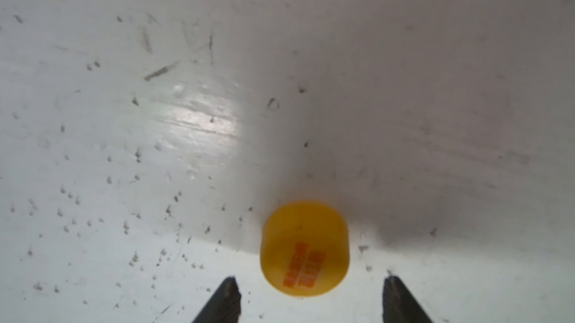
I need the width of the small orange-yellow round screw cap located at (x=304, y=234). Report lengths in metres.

0.028 metres

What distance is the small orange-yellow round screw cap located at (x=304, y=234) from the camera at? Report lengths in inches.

3.6 inches

